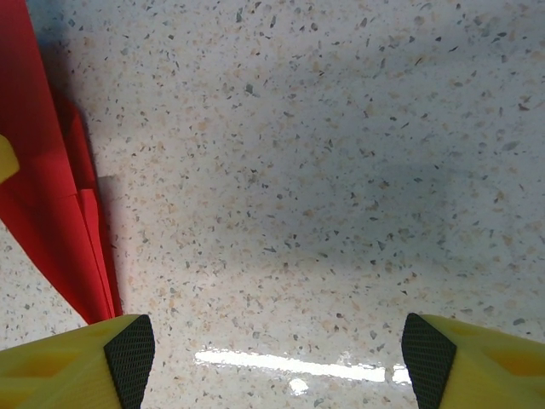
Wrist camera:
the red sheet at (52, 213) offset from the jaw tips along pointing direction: 8.7cm.
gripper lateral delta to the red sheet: 11.9cm to the left.
